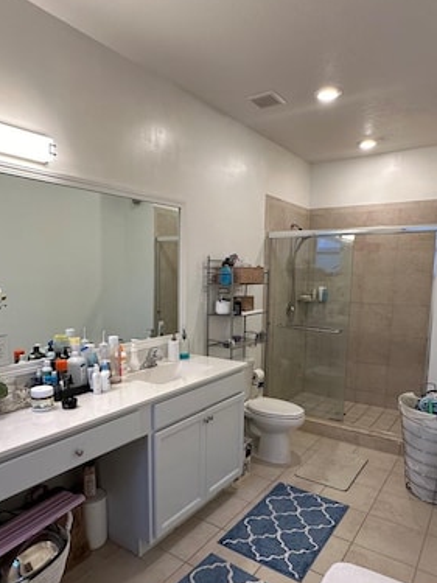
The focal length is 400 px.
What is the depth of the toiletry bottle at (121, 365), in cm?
216.6
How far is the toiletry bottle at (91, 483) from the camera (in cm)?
207.0
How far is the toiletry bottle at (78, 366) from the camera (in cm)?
198.6
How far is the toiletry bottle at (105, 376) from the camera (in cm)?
199.0
